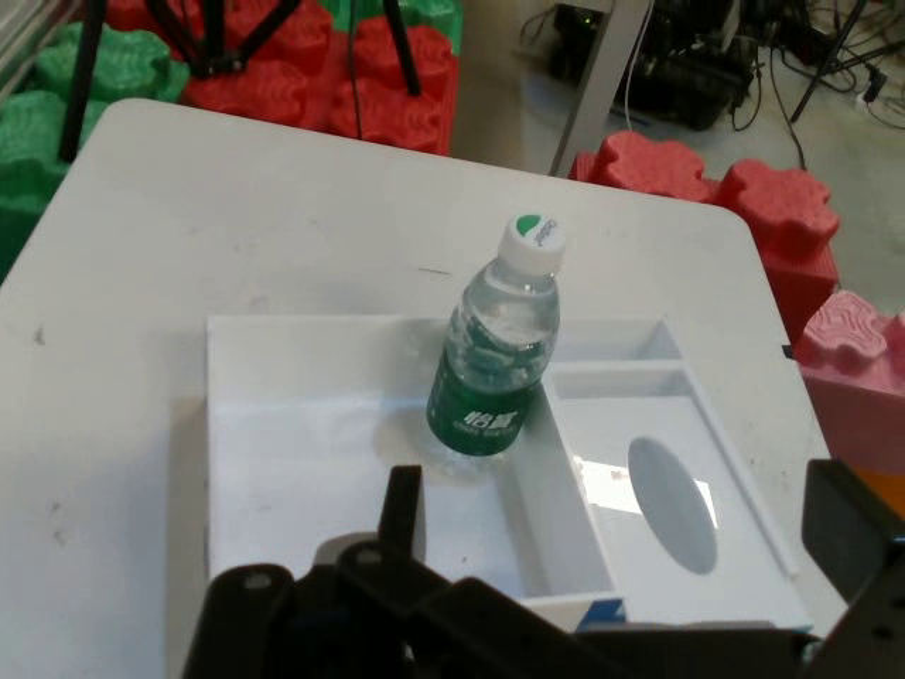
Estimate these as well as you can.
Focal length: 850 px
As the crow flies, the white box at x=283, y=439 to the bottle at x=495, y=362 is 6.4 in.
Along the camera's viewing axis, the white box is 21.3 in out.
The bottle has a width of 2.4 in.
